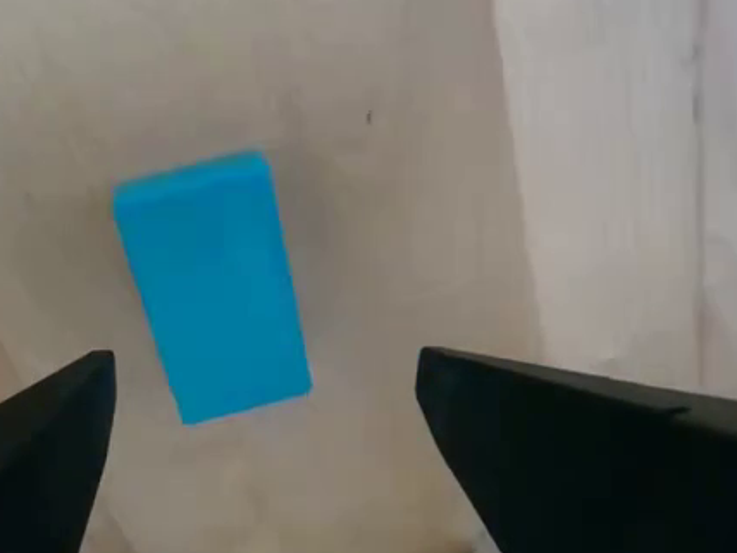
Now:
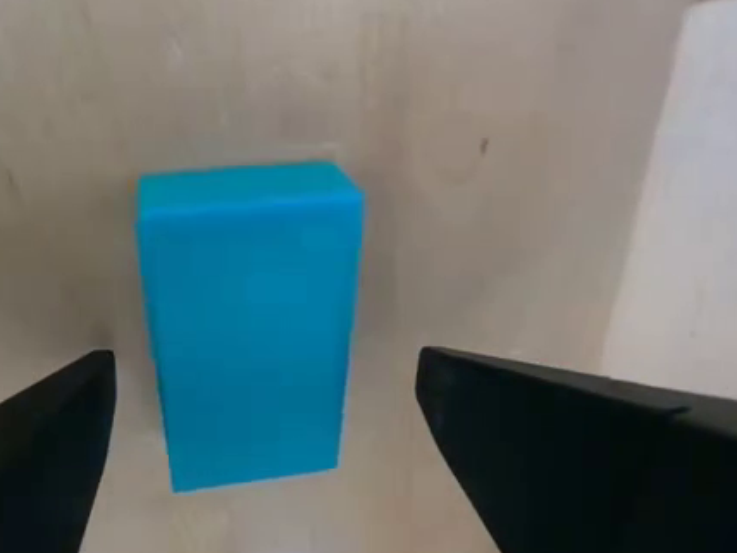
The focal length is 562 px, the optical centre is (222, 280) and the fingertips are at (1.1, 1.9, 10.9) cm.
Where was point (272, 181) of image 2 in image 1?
[209, 169]
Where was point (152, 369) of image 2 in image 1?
[150, 334]
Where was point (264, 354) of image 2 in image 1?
[225, 299]
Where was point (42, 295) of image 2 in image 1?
[66, 287]
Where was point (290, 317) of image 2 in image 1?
[236, 267]
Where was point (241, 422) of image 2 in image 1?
[224, 359]
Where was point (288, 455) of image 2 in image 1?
[267, 382]
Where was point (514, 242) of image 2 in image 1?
[417, 189]
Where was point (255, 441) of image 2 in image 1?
[238, 374]
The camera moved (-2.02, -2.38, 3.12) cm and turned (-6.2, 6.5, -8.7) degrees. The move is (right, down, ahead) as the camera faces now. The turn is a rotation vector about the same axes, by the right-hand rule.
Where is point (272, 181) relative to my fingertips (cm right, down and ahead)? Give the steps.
In image 1: (209, 169)
Lens distortion: small
Corrected for the turn = (209, 169) rotated by (6.2, -6.5, 8.7) degrees = (166, 98)
Parallax in x = 166 - 272 = -106 px
Pixels from centre = 166 - 222 = -56 px
Depth = (focal length × move right - pixels from centre × move ahead) / parallax = (562 × (-2.02) - (-56) × 3.12) / (-106) = (-1135.24 - (-174.72)) / (-106) = -960.52 / (-106) = 9.1 cm
Right of the camera = (x - centre x) × depth / focal length = (272 - 222) × 9.1 / 562 = 0.8 cm
Down from the camera = (y - centre y) × depth / focal length = (181 - 280) × 9.1 / 562 = -1.6 cm
Offset = (right, down, depth) - fingertips = (0.8, -1.6, 9.1) - (1.1, 1.9, 10.9) = (-0.3, -3.5, -1.8) cm
Between the fingers? no
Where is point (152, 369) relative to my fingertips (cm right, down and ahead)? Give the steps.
In image 1: (150, 334)
Lens distortion: small
Corrected for the turn = (150, 334) rotated by (6.2, -6.5, 8.7) degrees = (82, 257)
Parallax in y = 257 - 369 = -112 px
Pixels from centre = 257 - 280 = -23 px
Depth = (focal length × move down - pixels from centre × move ahead) / parallax = (562 × (-2.38) - (-23) × 3.12) / (-112) = (-1337.56 - (-71.76)) / (-112) = -1265.8 / (-112) = 11.3 cm
Right of the camera = (x - centre x) × depth / focal length = (152 - 222) × 11.3 / 562 = -1.4 cm
Down from the camera = (y - centre y) × depth / focal length = (369 - 280) × 11.3 / 562 = 1.8 cm
Offset = (right, down, depth) - fingertips = (-1.4, 1.8, 11.3) - (1.1, 1.9, 10.9) = (-2.5, -0.1, 0.4) cm
Between the fingers? maybe
